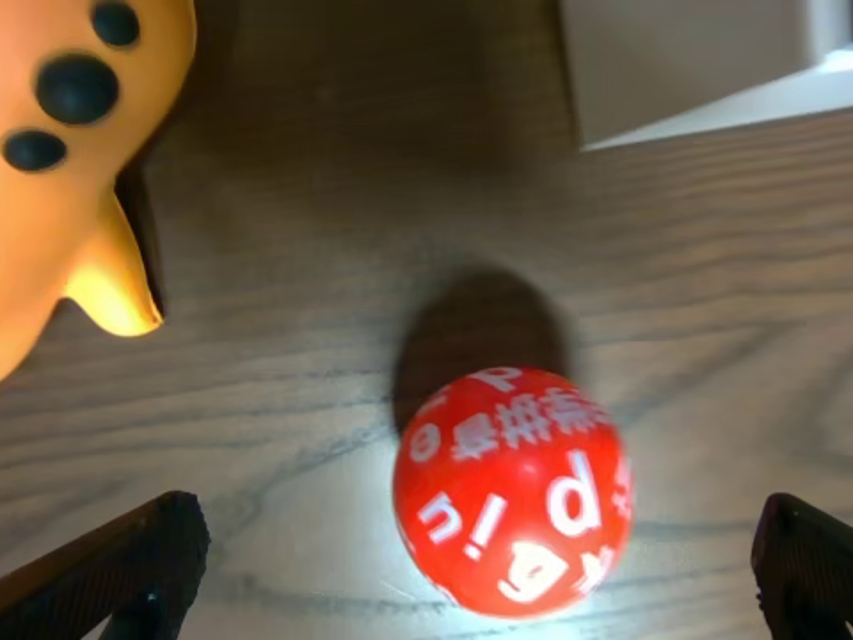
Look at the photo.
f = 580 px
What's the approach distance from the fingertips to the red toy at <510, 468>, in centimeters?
Approx. 2.8 centimeters.

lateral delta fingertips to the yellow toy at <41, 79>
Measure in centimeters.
Looks like 7.4 centimeters left.

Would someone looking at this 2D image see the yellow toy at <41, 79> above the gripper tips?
Yes.

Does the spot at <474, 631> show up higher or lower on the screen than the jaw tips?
The spot at <474, 631> is lower in the photo.

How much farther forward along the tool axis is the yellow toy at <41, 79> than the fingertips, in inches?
1.5 inches or so.

